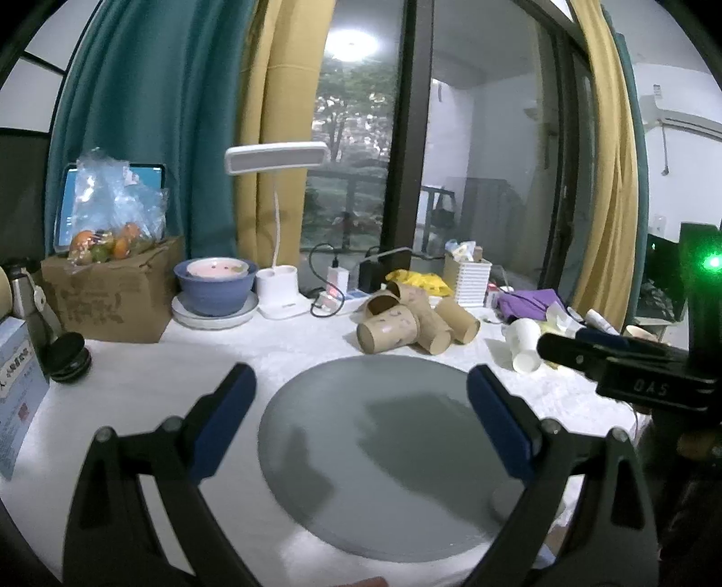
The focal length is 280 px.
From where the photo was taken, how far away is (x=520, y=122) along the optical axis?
2.643 ft

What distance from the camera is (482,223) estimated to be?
89.8cm

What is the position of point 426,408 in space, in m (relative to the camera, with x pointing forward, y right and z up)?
(0.318, 0.084, -0.145)

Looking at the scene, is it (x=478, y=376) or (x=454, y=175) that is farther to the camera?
(x=454, y=175)

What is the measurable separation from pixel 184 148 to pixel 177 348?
410mm

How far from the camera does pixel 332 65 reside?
1.797 feet

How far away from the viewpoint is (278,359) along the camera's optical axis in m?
0.39

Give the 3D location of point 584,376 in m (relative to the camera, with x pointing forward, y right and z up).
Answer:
(0.370, 0.421, -0.156)

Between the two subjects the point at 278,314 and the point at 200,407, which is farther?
the point at 278,314

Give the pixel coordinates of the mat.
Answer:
(384, 451)

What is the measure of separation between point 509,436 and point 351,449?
0.711 ft

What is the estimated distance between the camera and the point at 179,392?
275 mm

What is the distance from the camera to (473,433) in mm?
276

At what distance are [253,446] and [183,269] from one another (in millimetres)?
353

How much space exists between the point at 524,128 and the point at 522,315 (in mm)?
811

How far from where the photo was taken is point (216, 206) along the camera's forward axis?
18.93 inches

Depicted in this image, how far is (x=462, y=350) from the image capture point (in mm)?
470
